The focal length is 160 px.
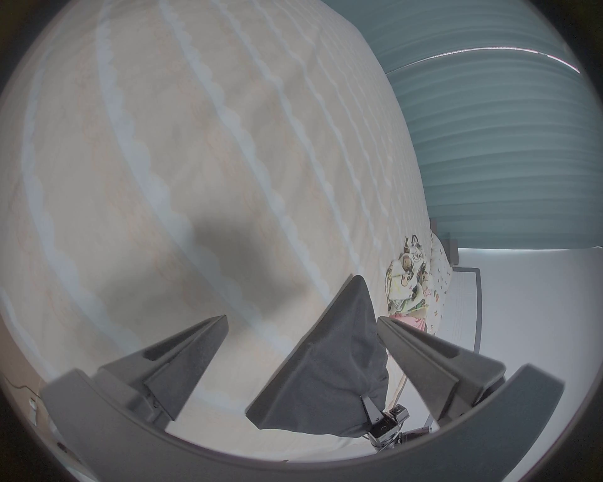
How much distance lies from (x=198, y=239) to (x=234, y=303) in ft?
0.180

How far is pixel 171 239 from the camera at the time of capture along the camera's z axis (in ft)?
0.283

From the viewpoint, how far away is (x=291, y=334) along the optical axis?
0.153 m

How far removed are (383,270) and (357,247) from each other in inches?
5.05

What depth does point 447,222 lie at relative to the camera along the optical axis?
1275mm

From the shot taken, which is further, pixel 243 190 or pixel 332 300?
pixel 332 300

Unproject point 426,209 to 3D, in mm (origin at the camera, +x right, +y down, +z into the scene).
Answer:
(852, -219, 932)

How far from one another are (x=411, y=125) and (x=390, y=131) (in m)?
0.978

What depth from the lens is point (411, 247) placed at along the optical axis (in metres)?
0.444

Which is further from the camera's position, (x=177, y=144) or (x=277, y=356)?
(x=277, y=356)

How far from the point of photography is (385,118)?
400 mm

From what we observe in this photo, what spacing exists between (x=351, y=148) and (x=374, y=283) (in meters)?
0.240

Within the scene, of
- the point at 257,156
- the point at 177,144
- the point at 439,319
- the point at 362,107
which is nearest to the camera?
the point at 177,144

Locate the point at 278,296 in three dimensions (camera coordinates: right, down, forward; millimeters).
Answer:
(-20, 50, 143)

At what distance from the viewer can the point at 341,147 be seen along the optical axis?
0.213 metres

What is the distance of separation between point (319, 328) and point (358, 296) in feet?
0.228

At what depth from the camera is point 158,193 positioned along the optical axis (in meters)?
0.079

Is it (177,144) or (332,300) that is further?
(332,300)

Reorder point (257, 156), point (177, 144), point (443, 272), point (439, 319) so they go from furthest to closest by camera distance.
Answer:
point (443, 272), point (439, 319), point (257, 156), point (177, 144)

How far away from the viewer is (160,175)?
7.9 centimetres

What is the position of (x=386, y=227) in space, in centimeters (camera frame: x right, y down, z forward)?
(18.6, -3.1, 32.8)

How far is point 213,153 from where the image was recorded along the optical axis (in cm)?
10.2

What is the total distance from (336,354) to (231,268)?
15.9 centimetres
